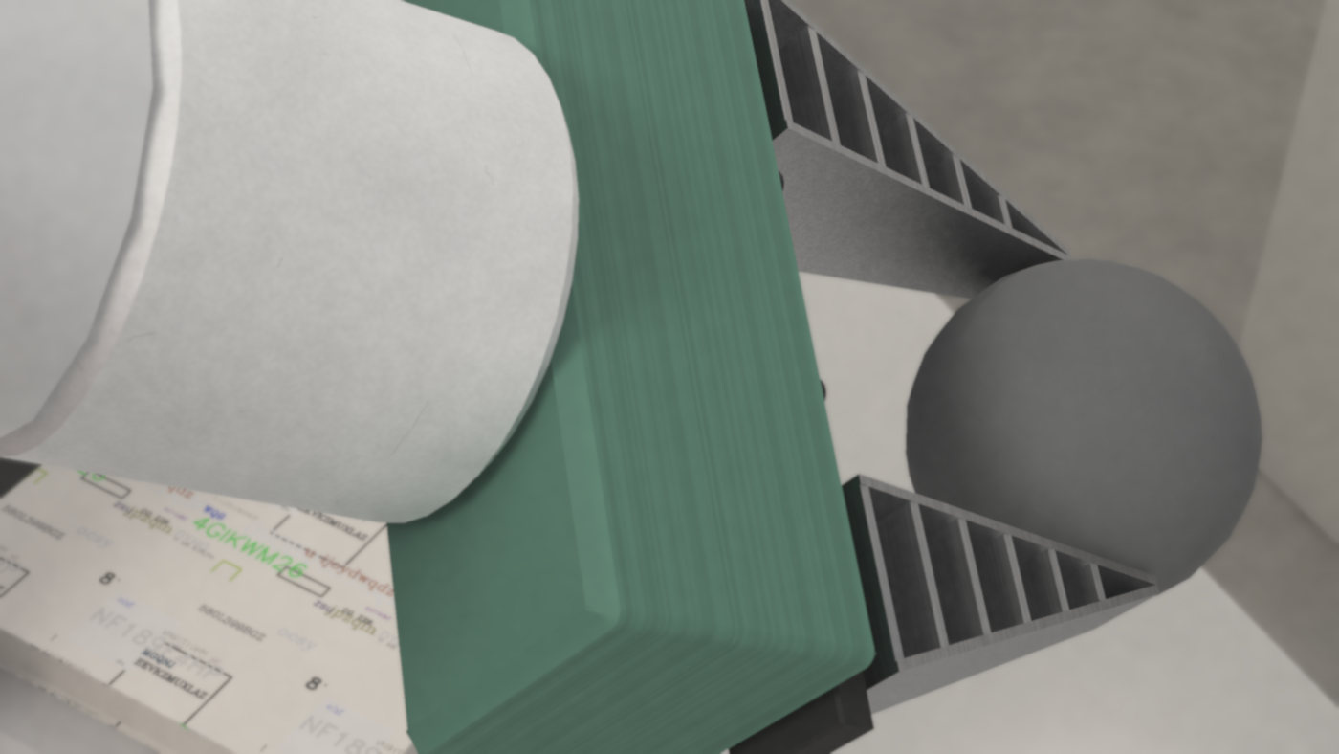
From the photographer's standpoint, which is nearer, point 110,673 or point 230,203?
point 230,203

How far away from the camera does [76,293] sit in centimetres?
26.6

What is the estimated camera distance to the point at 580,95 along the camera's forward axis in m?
0.33

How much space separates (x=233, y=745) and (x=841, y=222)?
31.3cm

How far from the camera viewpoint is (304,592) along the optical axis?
67.9 centimetres

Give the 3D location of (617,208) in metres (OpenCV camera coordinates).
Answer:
(-0.007, -0.022, 0.319)

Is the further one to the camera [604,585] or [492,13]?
[492,13]

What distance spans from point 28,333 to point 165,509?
0.44 metres

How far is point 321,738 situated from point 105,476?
0.12m

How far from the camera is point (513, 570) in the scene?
300 mm

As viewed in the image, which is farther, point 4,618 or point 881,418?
point 881,418

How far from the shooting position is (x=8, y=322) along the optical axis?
0.865 feet

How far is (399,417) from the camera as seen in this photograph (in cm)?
29.3

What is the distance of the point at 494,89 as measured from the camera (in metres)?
0.30

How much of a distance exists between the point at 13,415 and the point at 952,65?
91.23 inches

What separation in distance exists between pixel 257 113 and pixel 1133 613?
483 millimetres

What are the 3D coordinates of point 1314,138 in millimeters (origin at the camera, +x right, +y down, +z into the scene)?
(497, -184, 1896)

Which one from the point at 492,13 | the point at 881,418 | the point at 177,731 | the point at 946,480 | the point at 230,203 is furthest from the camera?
the point at 881,418

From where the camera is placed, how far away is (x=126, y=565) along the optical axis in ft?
2.25

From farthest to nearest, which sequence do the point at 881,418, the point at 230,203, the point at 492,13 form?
the point at 881,418
the point at 492,13
the point at 230,203

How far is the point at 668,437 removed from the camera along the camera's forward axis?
304mm

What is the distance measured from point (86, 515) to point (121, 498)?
0.01 m

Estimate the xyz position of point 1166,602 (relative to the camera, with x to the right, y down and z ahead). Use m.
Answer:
(0.145, 0.066, 0.715)
